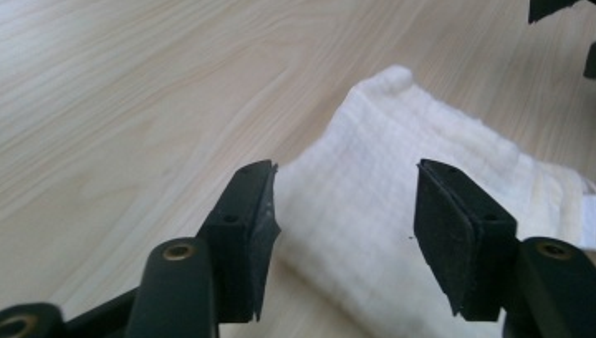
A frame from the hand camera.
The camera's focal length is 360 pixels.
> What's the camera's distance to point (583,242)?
0.18 metres
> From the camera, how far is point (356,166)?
0.18 metres
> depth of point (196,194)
0.17 metres
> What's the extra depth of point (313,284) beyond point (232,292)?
0.08 metres
